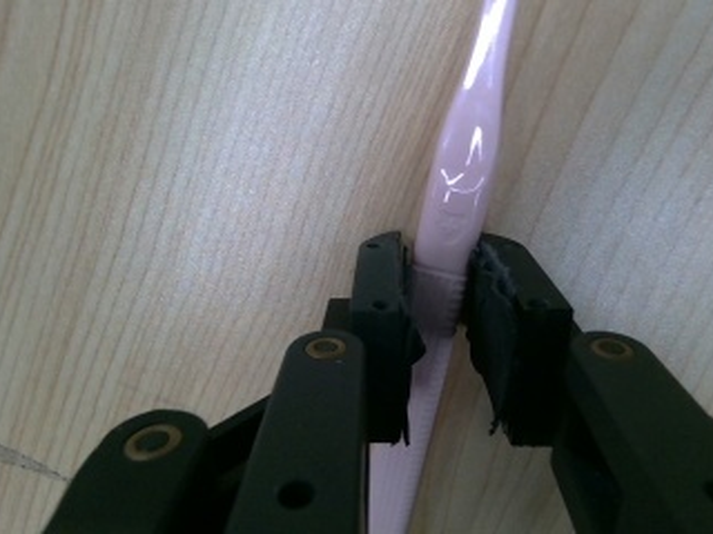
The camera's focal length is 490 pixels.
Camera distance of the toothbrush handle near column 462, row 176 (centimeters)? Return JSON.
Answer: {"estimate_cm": 8.2}
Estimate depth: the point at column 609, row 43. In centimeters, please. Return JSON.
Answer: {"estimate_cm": 8.7}
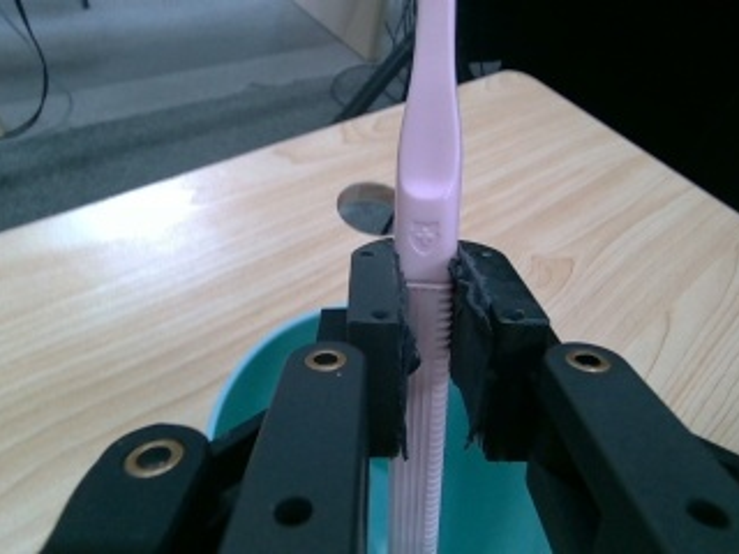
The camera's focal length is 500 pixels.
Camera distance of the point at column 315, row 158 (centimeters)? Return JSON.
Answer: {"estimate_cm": 34.9}
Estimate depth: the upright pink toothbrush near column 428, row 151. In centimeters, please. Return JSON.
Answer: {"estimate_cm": 9.6}
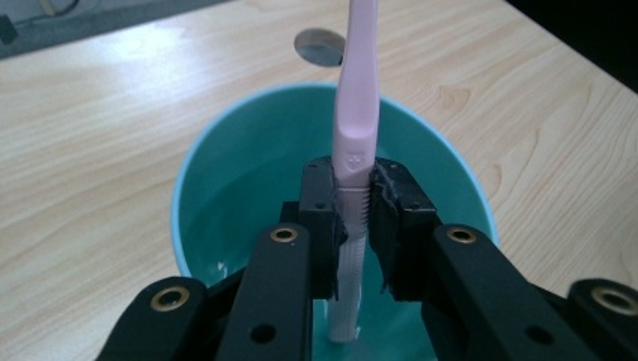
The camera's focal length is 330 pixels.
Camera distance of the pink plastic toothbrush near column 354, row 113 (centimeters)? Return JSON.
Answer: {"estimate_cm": 9.4}
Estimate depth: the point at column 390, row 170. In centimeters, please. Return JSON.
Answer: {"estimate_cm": 9.6}
